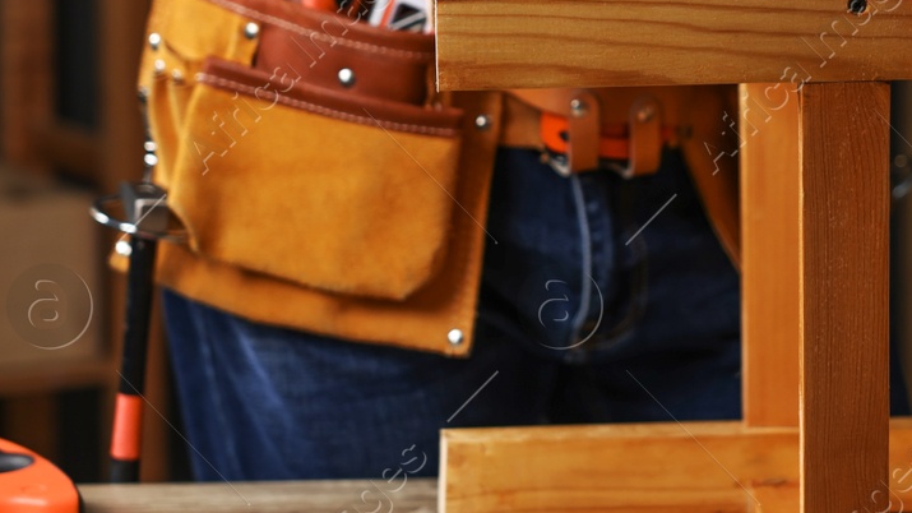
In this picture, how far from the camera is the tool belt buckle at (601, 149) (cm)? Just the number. 170.6
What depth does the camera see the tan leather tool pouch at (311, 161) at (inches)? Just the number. 66.7
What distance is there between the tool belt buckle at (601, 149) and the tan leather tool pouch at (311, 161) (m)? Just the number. 0.165
